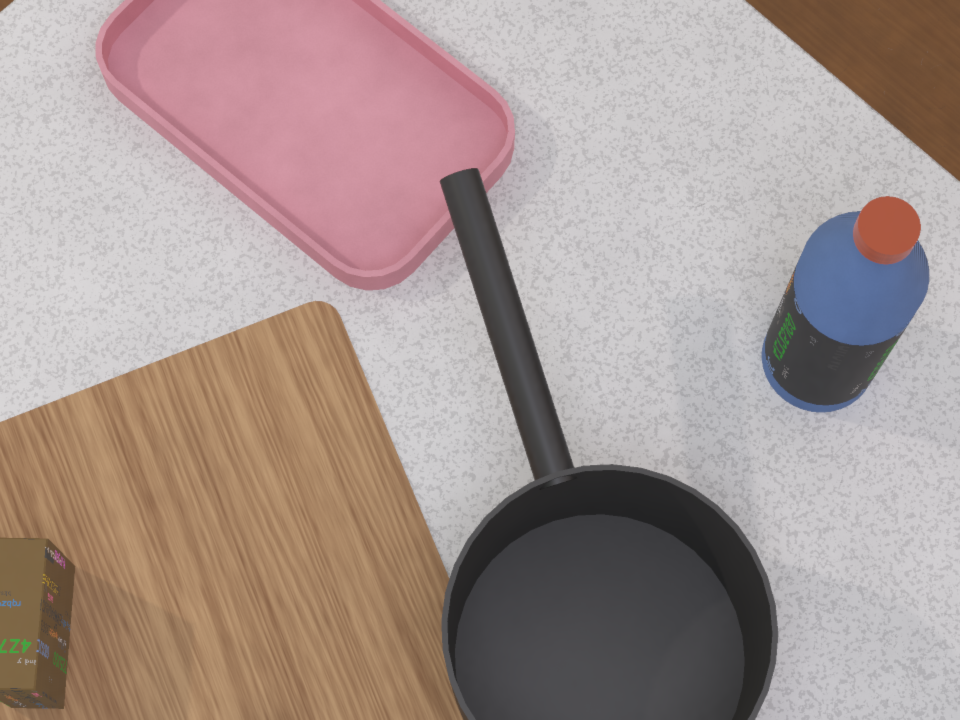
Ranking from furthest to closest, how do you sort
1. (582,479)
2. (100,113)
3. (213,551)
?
(100,113), (213,551), (582,479)

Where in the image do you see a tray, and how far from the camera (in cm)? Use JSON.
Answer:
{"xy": [314, 119], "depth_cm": 117.7}

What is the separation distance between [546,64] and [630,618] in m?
0.342

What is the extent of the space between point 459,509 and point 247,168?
24.3 cm

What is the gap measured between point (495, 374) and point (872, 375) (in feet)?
0.700

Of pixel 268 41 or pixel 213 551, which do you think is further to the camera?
pixel 268 41

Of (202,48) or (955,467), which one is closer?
(955,467)

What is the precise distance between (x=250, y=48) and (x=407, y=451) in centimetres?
27.0

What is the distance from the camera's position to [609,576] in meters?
1.090

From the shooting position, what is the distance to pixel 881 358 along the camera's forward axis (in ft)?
3.430

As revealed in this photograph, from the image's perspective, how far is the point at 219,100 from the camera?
1.181m

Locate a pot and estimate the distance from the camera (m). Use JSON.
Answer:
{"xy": [593, 562], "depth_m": 1.093}

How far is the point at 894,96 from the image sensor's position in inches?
76.93

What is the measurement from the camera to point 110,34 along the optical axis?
1181 millimetres

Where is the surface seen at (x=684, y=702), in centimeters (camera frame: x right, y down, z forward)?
(11.1, 18.6, 106.9)

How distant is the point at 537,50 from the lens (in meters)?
1.194

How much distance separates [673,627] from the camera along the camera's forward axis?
108.2cm

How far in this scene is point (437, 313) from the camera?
1.143 m

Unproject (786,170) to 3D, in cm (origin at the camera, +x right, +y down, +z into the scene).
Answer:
(18.2, -11.3, 116.9)
